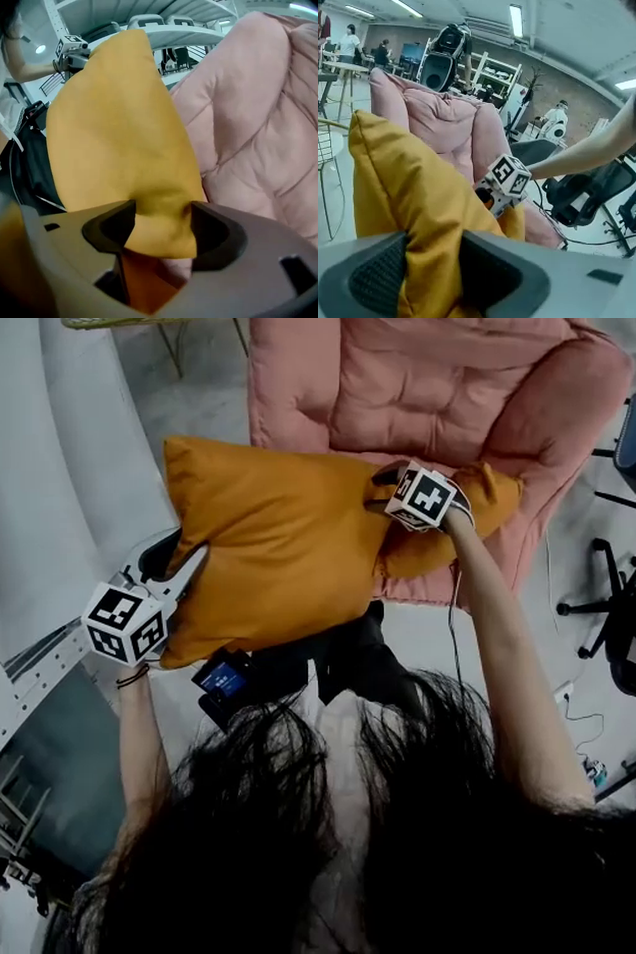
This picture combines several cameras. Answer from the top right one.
How far would I have to move to get from the spot at 537,114 to the spot at 545,215 in a straight line in metres? Digits only. 4.26
What distance is the spot at 512,91 from the camera at in metres? Digits only. 3.88
What's the z-distance of the spot at 537,114 from the camera in metres? Digits only. 4.37
